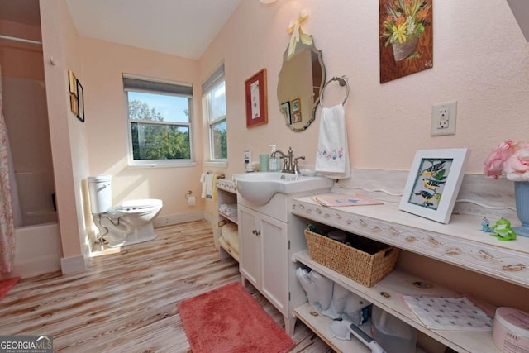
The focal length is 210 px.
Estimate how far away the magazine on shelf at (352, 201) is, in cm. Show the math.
Edges: (315, 200), (381, 200)
Physical size ≈ 32.1 cm
Size in pixels = 381 - 315 = 66 px
Distance = focal length * physical size / size in pixels = 210 * 32.1 / 66 = 102.1 cm
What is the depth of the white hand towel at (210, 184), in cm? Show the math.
Edges: (211, 173), (209, 198)
Physical size ≈ 34.6 cm
Size in pixels = sqrt((211 - 209)^2 + (198 - 173)^2) = 25 px
Distance = focal length * physical size / size in pixels = 210 * 34.6 / 25 = 290.6 cm
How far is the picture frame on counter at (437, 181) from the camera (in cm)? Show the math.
Edges: (449, 148), (427, 219)
Physical size ≈ 27.2 cm
Size in pixels = sqrt((449 - 427)^2 + (219 - 148)^2) = 74 px
Distance = focal length * physical size / size in pixels = 210 * 27.2 / 74 = 77.2 cm
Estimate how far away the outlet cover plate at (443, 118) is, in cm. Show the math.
Edges: (444, 103), (444, 135)
Physical size ≈ 13.1 cm
Size in pixels = 135 - 103 = 32 px
Distance = focal length * physical size / size in pixels = 210 * 13.1 / 32 = 86.0 cm
